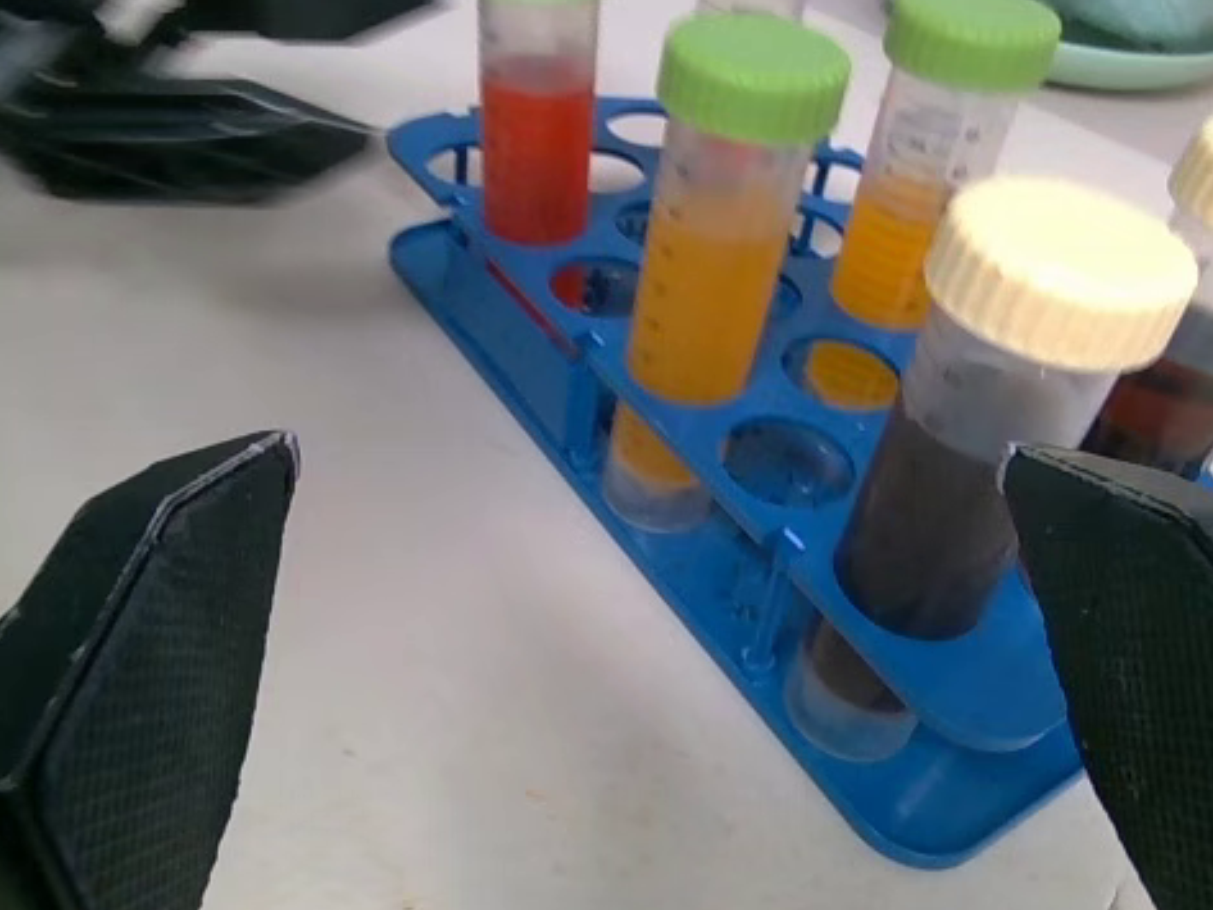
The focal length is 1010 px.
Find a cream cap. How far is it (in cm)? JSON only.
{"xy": [1047, 267], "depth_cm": 13.2}
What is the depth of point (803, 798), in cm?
20.1
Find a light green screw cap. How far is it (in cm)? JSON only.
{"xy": [739, 75], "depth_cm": 17.1}
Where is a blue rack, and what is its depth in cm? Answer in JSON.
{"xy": [780, 457], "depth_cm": 22.1}
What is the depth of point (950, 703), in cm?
16.5
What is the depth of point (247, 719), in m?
0.085
